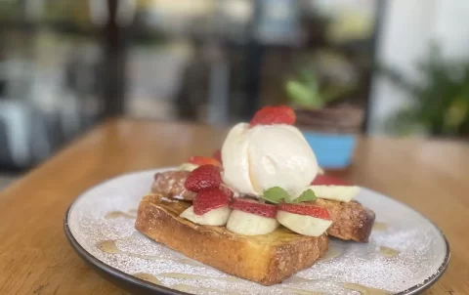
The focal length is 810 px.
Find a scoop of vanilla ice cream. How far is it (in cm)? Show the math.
Pixel: (267, 159)
Edges: (222, 155), (317, 162)
Apparent span = √((317 - 222)² + (162 - 155)²) = 95 px
True span ≈ 6.4 cm
Depth = focal length · true span / apparent span = 810 · 6.4 / 95 = 54.6 cm
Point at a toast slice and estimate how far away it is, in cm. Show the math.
Pixel: (339, 212)
Edges: (155, 181), (372, 226)
Apparent span = √((372 - 155)² + (226 - 181)²) = 222 px
True span ≈ 14.7 cm
Depth = focal length · true span / apparent span = 810 · 14.7 / 222 = 53.6 cm
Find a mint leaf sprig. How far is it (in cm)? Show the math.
Pixel: (285, 197)
Edges: (261, 195), (315, 196)
Apparent span = √((315 - 261)² + (196 - 195)²) = 54 px
True span ≈ 3.4 cm
Depth = focal length · true span / apparent span = 810 · 3.4 / 54 = 51.0 cm
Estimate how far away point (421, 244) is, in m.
0.538
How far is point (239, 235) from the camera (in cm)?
50.1
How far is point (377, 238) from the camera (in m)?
0.554
